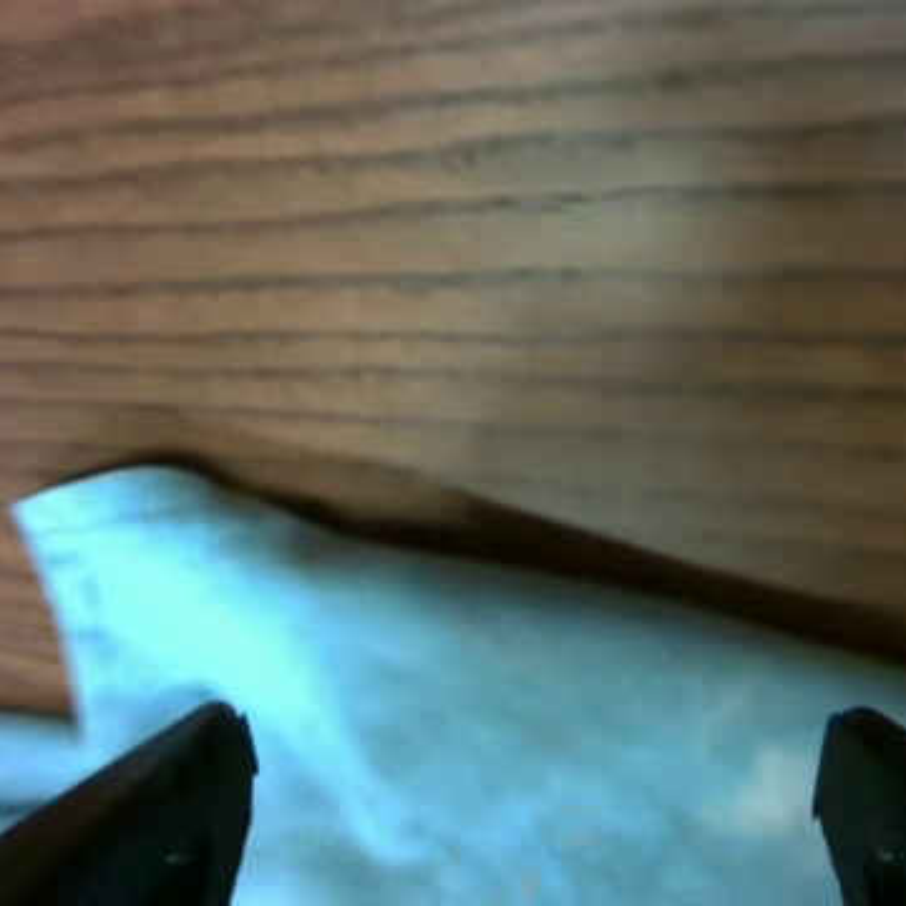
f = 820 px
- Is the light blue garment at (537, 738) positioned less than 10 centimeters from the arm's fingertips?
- Yes.
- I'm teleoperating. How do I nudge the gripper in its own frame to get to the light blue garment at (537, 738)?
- 0.1 centimeters to the right, 3.9 centimeters down, 4.2 centimeters forward.
